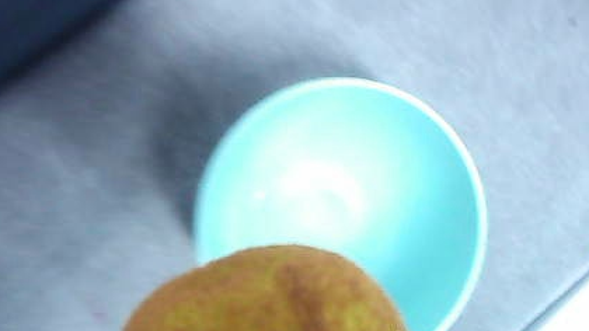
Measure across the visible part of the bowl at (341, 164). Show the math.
Physical span ≈ 12.7 cm
Opposite edges: (218, 143), (484, 251)
Span in the image = √((484 - 218)² + (251 - 143)²) = 287 px
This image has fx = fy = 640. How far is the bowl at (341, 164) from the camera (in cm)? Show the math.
Distance from the camera = focal length · physical span / span in the image = 640 · 12.7 / 287 = 28.3 cm
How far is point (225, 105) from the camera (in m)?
0.30
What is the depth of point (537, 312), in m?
0.34
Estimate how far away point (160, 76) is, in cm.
29.8
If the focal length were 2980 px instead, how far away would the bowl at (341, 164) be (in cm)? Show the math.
Distance from the camera = focal length · physical span / span in the image = 2980 · 12.7 / 287 = 131.9 cm
